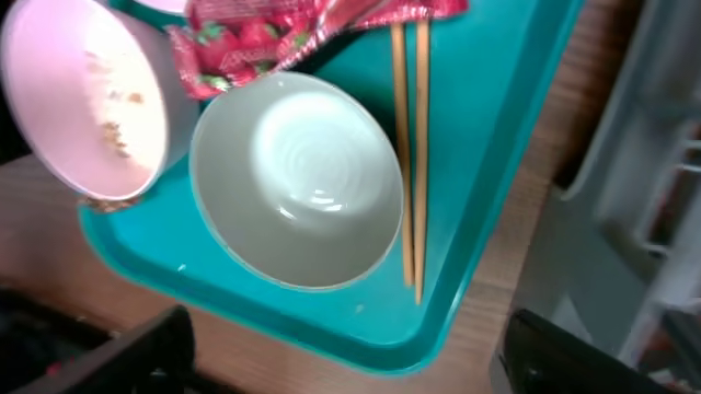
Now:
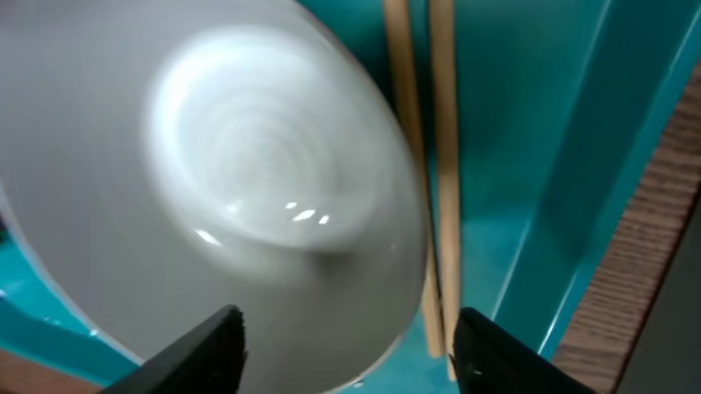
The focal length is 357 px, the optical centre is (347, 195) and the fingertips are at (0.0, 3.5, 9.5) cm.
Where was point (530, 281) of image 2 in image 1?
[461, 242]
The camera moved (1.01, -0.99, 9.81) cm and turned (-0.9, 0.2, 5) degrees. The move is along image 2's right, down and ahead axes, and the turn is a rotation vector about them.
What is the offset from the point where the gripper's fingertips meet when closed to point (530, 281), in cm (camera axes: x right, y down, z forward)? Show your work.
Same point in image 1: (461, 242)
Lens distortion: small
Corrected for the turn = (461, 242) rotated by (0.9, -0.2, -5) degrees = (463, 226)
Parallax in x = 463 - 530 = -67 px
Pixels from centre = 463 - 347 = 116 px
Depth = (focal length * move right - pixels from centre * move ahead) / parallax = (357 * 1.01 - 116 * 9.81) / (-67) = (360.57 - 1137.96) / (-67) = -777.39 / (-67) = 11.6 cm
Right of the camera = (x - centre x) * depth / focal length = (530 - 347) * 11.6 / 357 = 5.9 cm
Down from the camera = (y - centre y) * depth / focal length = (281 - 195) * 11.6 / 357 = 2.8 cm
From the fingertips = (right, down, depth) - fingertips = (5.9, 2.8, 11.6) - (0.0, 3.5, 9.5) = (5.9, -0.7, 2.1) cm
Between the fingers? no
